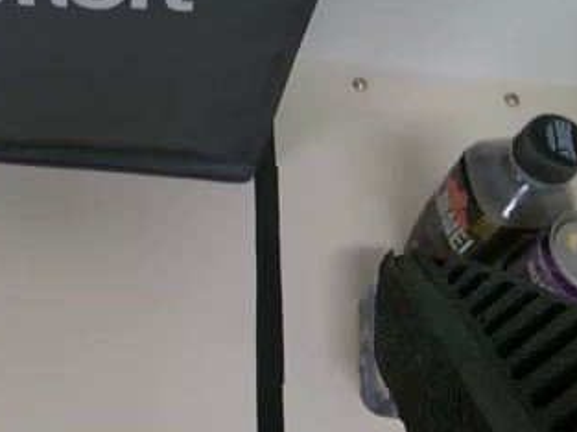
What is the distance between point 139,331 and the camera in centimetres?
49.3

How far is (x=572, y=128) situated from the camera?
0.447 m

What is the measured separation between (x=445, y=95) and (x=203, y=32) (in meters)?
0.307

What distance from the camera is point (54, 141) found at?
0.515 metres

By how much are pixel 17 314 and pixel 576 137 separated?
36.9 cm

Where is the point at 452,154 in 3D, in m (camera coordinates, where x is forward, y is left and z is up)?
(0.635, -0.135, 0.052)

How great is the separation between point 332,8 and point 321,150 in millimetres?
115

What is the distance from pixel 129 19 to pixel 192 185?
0.181 meters

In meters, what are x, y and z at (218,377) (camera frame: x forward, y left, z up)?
(0.491, 0.048, -0.110)

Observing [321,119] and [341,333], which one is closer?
[341,333]

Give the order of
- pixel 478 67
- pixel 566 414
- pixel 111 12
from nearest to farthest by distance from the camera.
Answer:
pixel 566 414 < pixel 111 12 < pixel 478 67

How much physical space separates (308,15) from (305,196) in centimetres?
18.8

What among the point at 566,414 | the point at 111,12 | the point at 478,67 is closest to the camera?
the point at 566,414

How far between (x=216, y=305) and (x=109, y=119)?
0.151 metres

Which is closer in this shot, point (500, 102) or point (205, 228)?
point (205, 228)

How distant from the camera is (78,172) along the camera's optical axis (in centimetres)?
54.3

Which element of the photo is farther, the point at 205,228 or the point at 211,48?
the point at 205,228

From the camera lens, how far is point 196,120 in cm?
50.1

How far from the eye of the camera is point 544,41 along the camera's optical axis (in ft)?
2.137

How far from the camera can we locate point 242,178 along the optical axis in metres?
0.566

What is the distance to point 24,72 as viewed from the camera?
17.31 inches

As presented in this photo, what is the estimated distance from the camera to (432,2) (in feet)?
1.980

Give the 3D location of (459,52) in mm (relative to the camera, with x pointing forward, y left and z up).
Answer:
(658, -146, 142)
